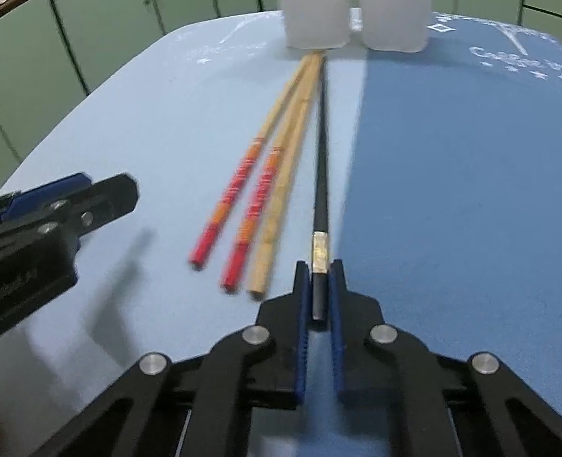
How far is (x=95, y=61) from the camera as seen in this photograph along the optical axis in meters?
1.162

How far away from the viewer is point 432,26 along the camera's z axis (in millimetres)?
293

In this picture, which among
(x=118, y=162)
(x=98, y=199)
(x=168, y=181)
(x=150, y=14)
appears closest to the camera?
(x=98, y=199)

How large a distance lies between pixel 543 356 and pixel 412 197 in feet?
0.319

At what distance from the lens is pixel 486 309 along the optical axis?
108 millimetres

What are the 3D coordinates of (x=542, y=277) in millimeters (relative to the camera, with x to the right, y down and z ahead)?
(111, 25, 108)

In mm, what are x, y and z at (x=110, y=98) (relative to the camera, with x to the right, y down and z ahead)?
(-190, -134, 305)

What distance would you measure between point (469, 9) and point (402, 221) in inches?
71.92

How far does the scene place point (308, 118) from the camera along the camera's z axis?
0.206 metres

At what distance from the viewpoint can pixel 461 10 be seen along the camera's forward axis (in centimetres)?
126.9

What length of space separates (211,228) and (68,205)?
2.73 inches

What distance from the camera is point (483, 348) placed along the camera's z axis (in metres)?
0.099

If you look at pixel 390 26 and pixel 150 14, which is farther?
pixel 150 14

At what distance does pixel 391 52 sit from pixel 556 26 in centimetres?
170.6

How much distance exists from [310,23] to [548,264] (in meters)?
0.276

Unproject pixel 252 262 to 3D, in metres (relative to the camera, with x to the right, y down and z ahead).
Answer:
(-0.012, 0.015, 0.144)

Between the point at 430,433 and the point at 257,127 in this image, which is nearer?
the point at 430,433

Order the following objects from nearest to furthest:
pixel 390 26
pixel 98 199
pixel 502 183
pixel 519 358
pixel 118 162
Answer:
pixel 519 358
pixel 98 199
pixel 502 183
pixel 118 162
pixel 390 26

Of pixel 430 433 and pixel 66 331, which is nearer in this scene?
pixel 430 433

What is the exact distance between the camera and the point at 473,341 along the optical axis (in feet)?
0.335

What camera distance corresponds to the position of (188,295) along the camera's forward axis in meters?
0.138

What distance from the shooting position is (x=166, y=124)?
9.32 inches

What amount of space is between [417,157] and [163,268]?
14.4cm
